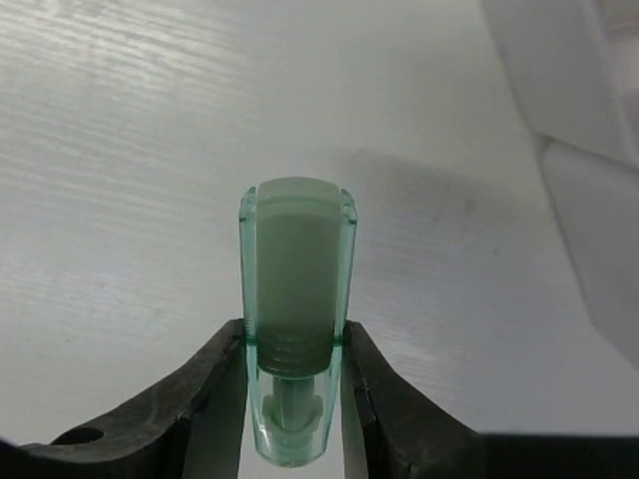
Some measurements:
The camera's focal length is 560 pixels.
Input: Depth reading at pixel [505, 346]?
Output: 9.1 in
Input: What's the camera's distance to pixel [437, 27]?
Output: 7.6 in
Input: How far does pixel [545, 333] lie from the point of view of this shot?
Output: 9.0 in
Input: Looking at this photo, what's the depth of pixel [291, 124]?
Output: 7.9 in
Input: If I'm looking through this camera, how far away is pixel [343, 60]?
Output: 7.7 in
